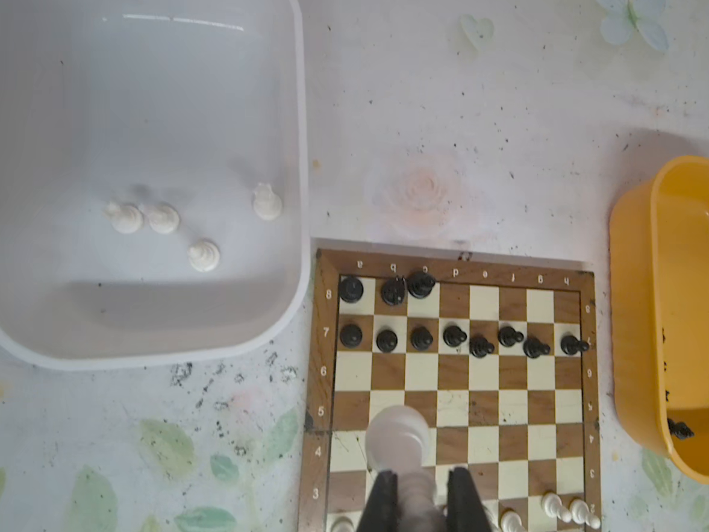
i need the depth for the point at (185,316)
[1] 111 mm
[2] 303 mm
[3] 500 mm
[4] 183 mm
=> [2]
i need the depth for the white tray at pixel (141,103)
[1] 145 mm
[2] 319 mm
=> [2]
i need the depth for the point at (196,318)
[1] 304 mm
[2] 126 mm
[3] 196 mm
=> [1]
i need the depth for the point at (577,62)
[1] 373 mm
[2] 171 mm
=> [1]
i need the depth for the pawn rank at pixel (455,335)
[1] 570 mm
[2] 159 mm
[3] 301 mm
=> [3]
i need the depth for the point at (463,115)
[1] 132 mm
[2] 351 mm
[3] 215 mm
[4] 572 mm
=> [2]
